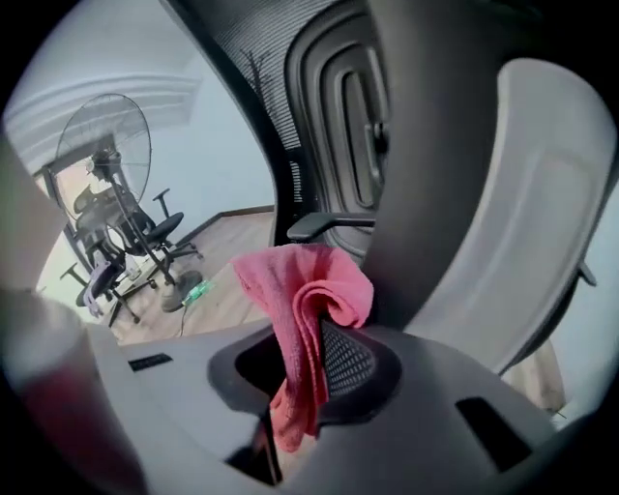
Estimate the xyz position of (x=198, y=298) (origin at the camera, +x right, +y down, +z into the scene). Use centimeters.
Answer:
(-77.4, 37.5, 83.3)

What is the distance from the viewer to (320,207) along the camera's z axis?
7.30 inches

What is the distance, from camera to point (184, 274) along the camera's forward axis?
1047 millimetres

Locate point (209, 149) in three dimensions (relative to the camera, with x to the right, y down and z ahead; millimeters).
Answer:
(-1274, -1209, 1425)

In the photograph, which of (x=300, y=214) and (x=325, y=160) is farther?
(x=300, y=214)

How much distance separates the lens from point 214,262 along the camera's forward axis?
1.16m

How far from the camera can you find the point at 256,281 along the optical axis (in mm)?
91

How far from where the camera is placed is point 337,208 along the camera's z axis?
0.17 metres

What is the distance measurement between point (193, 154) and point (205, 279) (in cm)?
177.4

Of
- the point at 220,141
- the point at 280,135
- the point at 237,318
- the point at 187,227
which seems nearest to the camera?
the point at 280,135

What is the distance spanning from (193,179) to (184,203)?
38.6 cm

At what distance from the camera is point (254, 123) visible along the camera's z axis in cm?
12.1

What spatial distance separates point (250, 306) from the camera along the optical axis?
73.6 cm

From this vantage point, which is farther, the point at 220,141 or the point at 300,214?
the point at 220,141

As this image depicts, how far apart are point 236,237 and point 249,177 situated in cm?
75.5

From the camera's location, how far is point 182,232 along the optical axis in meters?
1.67

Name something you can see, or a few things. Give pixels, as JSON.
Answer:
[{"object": "pink cloth", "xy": [302, 290]}]

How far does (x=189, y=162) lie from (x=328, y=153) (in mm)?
2484
